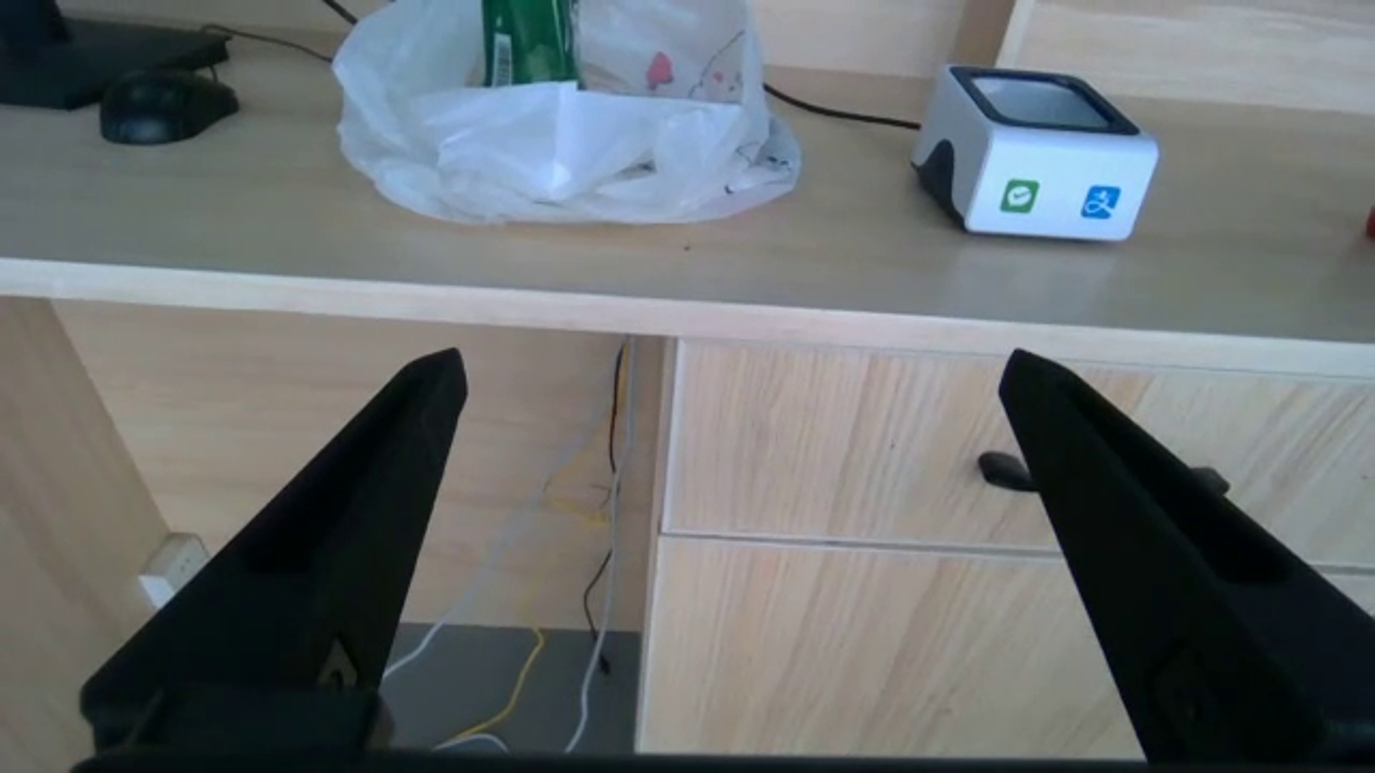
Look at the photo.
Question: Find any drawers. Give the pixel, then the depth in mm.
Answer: (862, 464), 358mm

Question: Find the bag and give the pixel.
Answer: (557, 140)

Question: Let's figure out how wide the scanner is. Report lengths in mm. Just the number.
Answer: 130

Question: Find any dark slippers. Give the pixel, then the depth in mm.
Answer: no dark slippers in this image

